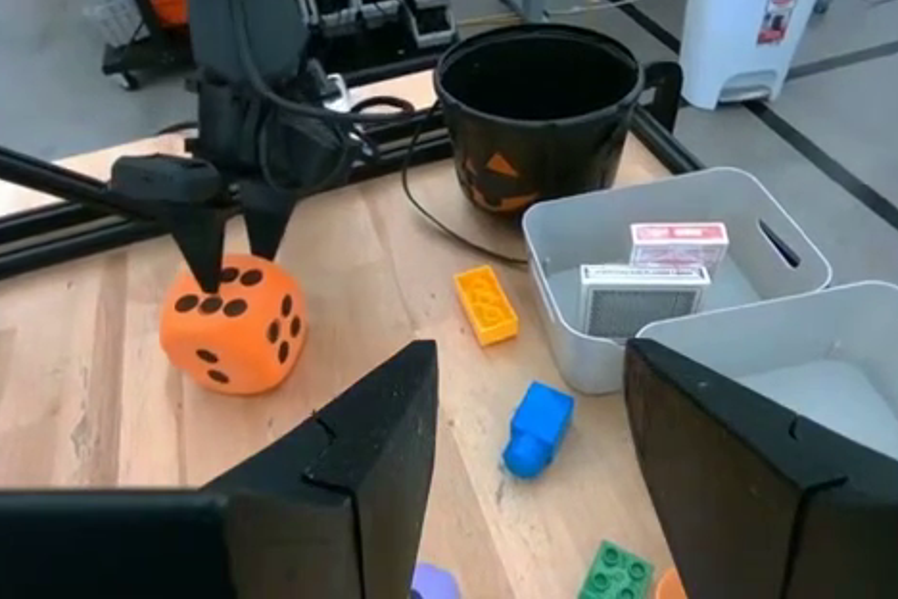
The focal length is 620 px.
Query: Which side of the image centre has room free of the grey bin located at (776, 265), left or right?
Result: left
Query: If the camera pans left, will the grey bin located at (776, 265) drift toward the middle of the frame?
Result: no
